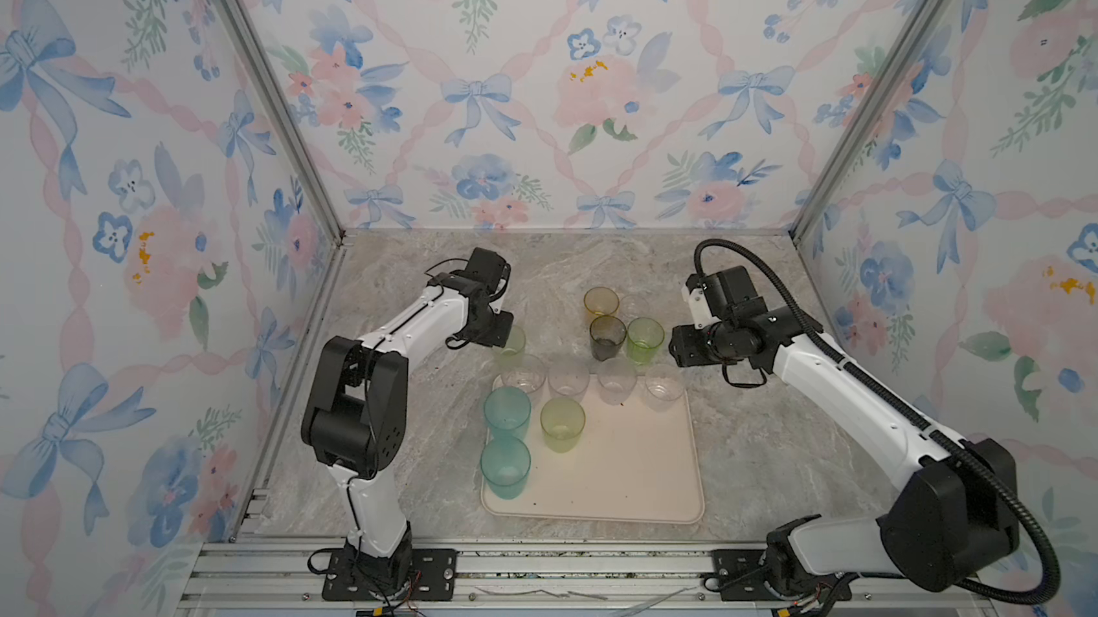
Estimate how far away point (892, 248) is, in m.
0.96
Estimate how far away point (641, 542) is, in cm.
80.4
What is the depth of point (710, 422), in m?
0.92
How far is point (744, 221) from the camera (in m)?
1.27
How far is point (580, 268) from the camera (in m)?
1.18
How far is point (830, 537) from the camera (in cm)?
58.5
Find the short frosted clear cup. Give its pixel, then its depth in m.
(617, 379), 0.971 m
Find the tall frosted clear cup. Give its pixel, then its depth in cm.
(569, 375), 93.6 cm
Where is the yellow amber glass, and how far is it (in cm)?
(601, 301), 102.5 cm
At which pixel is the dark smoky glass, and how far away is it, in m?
(608, 332), 1.008 m
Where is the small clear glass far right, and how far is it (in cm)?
(663, 384), 94.7 cm
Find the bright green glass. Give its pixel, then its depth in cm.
(641, 336), 104.4 cm
